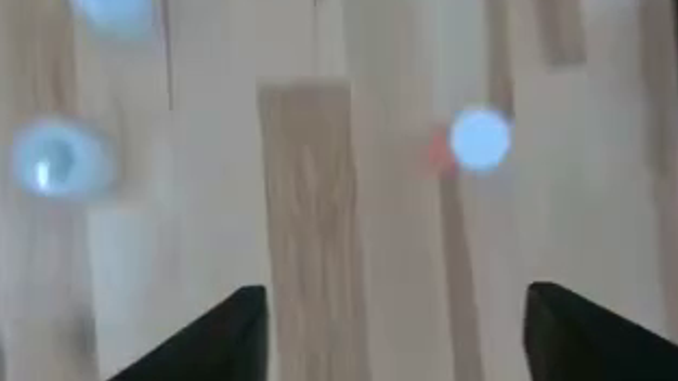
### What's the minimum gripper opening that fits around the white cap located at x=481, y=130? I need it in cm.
2.7cm

